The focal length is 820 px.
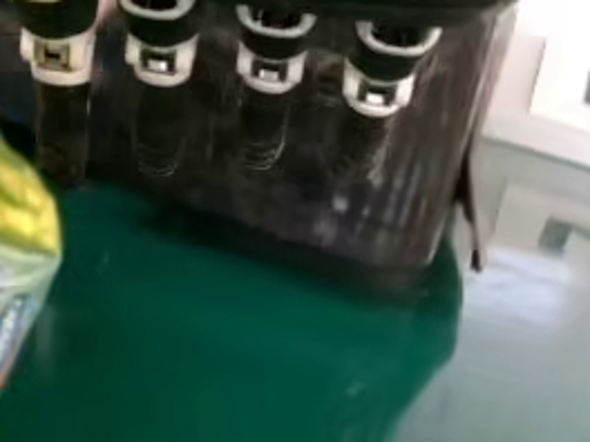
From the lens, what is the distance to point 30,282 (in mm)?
117

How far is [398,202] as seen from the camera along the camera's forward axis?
22.7 cm

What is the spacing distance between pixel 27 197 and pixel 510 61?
0.707m

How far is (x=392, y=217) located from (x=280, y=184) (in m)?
0.033

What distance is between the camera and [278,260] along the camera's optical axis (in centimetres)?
24.7

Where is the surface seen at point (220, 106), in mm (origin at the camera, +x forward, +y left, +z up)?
(232, 21, 33)

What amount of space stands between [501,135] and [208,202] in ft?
1.830

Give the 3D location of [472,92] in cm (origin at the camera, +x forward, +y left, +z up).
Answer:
(22.2, -5.0, 3.5)

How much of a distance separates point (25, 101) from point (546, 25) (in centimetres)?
61.3

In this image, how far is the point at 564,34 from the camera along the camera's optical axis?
2.482 ft

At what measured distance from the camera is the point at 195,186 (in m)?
0.239

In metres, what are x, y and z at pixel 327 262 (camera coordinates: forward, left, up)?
(0.246, -0.010, -0.012)

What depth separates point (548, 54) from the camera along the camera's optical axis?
0.742 metres

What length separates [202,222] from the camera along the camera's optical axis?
0.814 ft

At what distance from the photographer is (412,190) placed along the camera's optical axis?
0.742 ft

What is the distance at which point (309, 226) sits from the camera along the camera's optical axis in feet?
0.762
